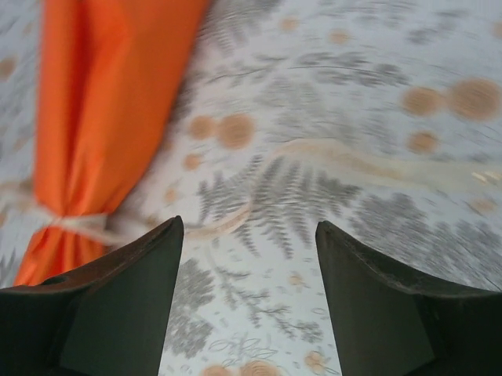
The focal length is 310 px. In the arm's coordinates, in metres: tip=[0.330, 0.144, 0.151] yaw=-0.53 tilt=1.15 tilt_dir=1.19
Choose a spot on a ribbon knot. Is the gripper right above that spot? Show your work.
Ribbon knot: at (77, 223)
Spot straight below the gripper: (301, 245)
Gap right in the picture ≈ -0.213 m
Gap up in the picture ≈ 0.021 m
Picture right, in the arm's axes = (cos(yaw), sin(yaw)) = (cos(-0.53), sin(-0.53)) = (0.863, -0.506)
Picture up, in the arm's axes = (-sin(yaw), cos(yaw)) = (0.506, 0.863)
Move = gap right * picture right + gap up * picture up = -0.213 * (0.863, -0.506) + 0.021 * (0.506, 0.863) = (-0.173, 0.126) m
New position = tip + move = (0.330, 0.144) + (-0.173, 0.126) = (0.157, 0.270) m
Length of the move = sqrt((-0.173)^2 + 0.126^2) = 0.214 m
Lined up (within 0.02 m)? 0.214 >= 0.02, so no
